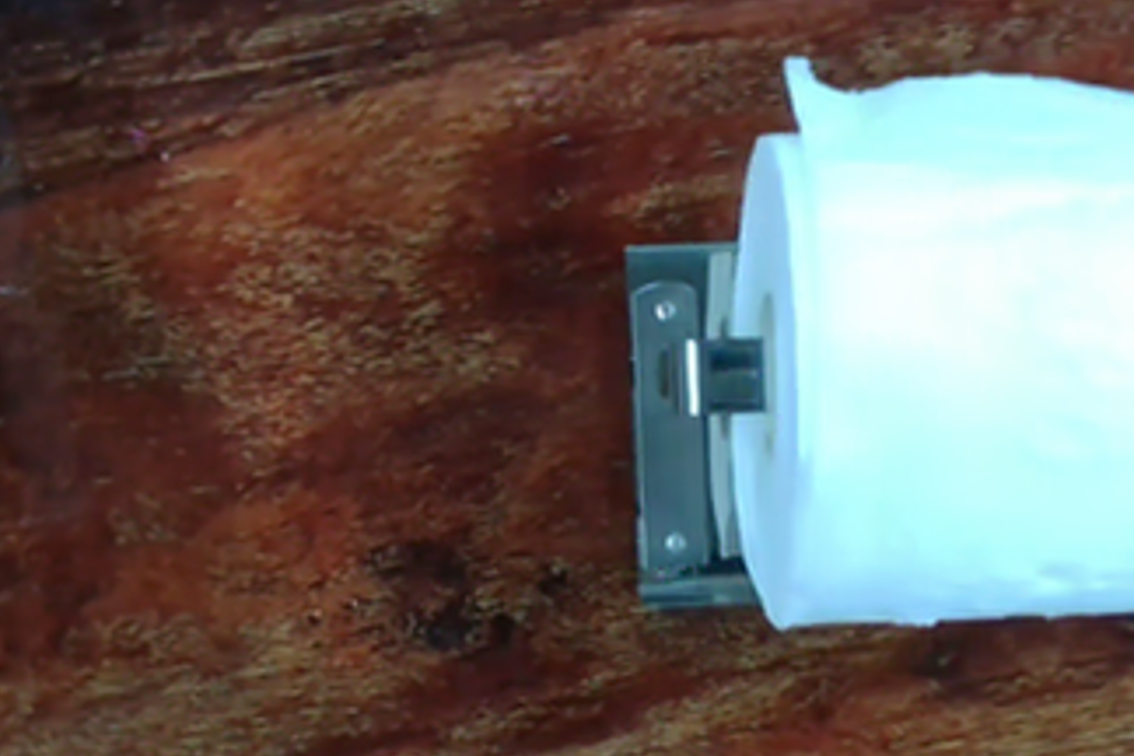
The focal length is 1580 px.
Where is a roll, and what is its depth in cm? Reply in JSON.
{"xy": [1030, 299], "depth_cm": 33.0}
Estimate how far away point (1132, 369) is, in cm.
33.0
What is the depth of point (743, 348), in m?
0.377
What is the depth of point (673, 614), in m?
0.448
